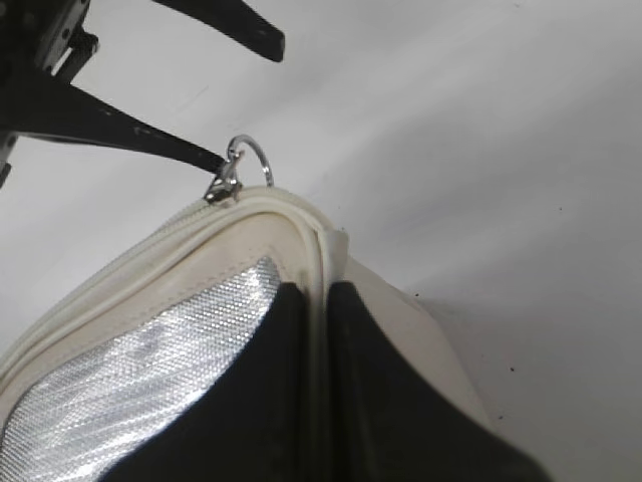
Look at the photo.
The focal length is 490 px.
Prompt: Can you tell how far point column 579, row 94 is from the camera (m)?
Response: Looks like 0.235 meters.

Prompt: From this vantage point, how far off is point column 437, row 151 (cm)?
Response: Depth: 25.9 centimeters.

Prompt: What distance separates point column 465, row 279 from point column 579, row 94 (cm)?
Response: 10.3 centimeters or so.

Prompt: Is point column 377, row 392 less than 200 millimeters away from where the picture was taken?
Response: yes

